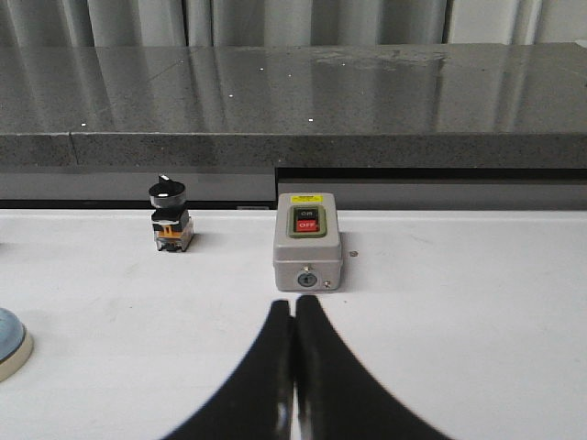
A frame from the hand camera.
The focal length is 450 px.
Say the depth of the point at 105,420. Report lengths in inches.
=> 11.3
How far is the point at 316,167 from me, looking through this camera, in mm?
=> 494
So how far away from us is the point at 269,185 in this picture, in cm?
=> 52.3
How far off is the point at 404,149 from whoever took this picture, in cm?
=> 48.0
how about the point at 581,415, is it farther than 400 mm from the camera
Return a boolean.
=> false
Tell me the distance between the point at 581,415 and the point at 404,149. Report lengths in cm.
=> 28.1
